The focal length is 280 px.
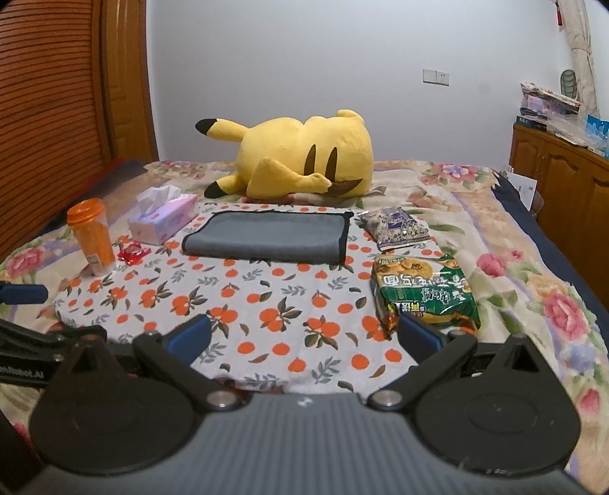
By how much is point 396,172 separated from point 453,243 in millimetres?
461

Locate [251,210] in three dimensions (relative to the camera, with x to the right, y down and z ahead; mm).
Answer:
(-130, -95, 665)

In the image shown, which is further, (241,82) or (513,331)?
(241,82)

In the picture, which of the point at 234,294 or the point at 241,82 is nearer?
the point at 234,294

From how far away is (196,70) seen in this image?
1.536m

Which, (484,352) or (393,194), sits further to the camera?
(393,194)

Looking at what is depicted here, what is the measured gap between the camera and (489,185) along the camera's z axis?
0.826 meters

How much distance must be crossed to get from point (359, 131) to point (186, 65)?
1.606 m

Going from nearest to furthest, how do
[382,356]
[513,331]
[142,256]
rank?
[382,356], [513,331], [142,256]

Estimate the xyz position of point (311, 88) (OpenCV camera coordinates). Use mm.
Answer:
(35, -993, 1536)

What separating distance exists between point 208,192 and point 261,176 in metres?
0.234

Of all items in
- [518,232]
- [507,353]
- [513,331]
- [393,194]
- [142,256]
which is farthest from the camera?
[393,194]

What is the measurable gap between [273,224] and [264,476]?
1.814 ft

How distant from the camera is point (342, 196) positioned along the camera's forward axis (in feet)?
2.469

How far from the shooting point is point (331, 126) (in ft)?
2.274

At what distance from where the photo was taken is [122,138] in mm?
1476

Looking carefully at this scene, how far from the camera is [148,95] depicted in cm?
160.9

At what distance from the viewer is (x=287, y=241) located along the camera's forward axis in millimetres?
496

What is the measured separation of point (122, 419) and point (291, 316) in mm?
327

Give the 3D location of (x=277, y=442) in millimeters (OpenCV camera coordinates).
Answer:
(-5, 36, 43)

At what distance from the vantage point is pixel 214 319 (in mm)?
359

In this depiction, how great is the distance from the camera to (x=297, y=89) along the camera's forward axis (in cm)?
154.8

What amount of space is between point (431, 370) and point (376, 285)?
31.7cm
